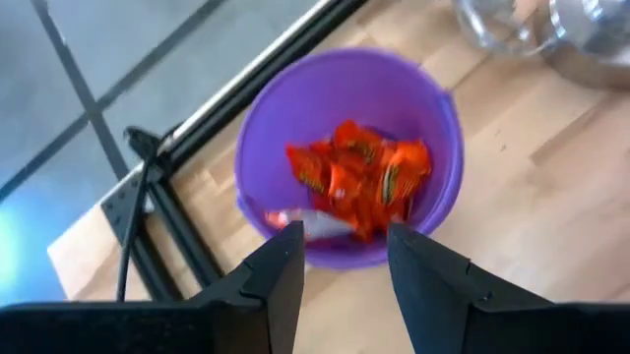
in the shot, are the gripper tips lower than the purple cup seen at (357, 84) Yes.
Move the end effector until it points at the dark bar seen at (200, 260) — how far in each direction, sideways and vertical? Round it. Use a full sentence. Pointing the fingers straight at the dark bar seen at (200, 260) calls for a shift of 13cm left and 13cm down.
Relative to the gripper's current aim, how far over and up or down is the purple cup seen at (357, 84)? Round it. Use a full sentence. To aim the arm at the purple cup seen at (357, 84), jog it 2cm right and 4cm up.
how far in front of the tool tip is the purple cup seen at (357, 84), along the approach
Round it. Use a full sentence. Looking down the gripper's axis, the fingertips are behind the purple cup seen at (357, 84) by 16cm.
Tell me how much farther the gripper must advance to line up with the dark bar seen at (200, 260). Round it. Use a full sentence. The approach-axis offset between the TCP and the dark bar seen at (200, 260) is 18cm.
